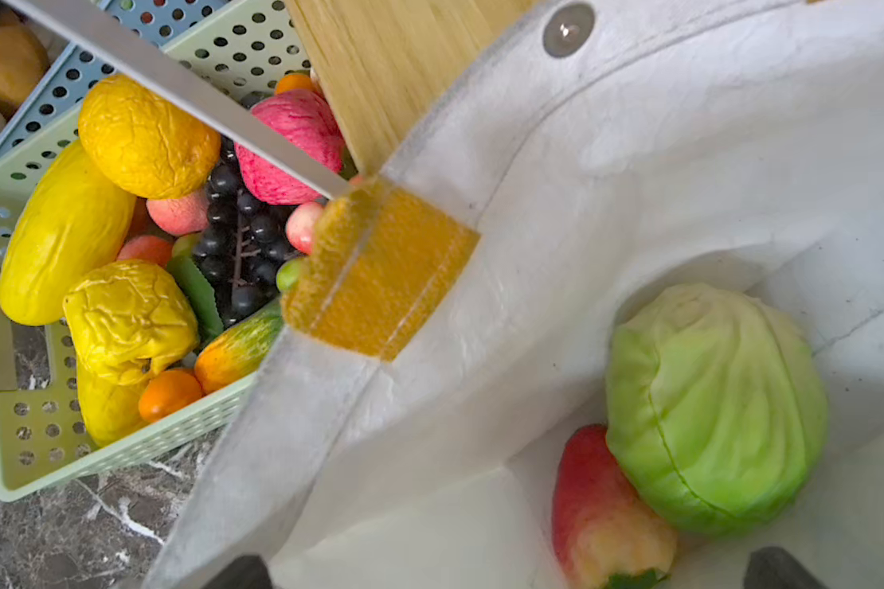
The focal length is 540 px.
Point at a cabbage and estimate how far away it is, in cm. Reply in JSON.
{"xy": [715, 391], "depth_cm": 20.3}
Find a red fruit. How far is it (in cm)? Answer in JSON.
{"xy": [615, 544], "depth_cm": 23.7}
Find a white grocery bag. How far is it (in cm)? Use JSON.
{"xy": [870, 23], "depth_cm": 13.2}
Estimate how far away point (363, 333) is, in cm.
12.4
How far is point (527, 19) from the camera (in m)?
0.121
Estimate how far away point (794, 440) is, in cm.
20.1
